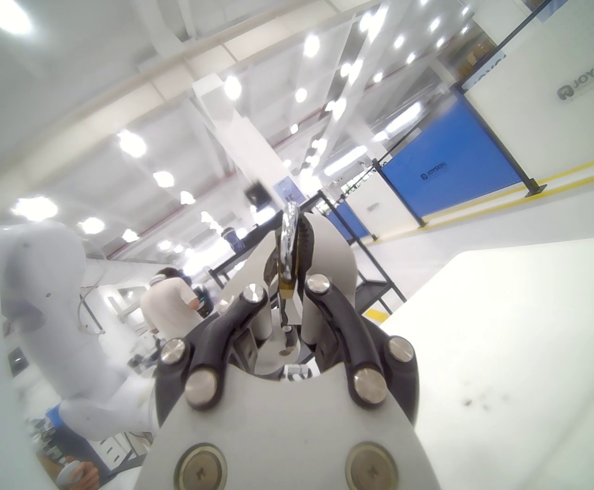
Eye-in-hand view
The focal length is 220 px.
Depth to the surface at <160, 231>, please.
624.7 centimeters.
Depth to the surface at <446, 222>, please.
260.8 centimeters.
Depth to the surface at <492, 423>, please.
23.9 centimeters.
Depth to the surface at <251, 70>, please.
401.0 centimeters.
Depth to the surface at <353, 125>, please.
697.1 centimeters.
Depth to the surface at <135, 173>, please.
435.5 centimeters.
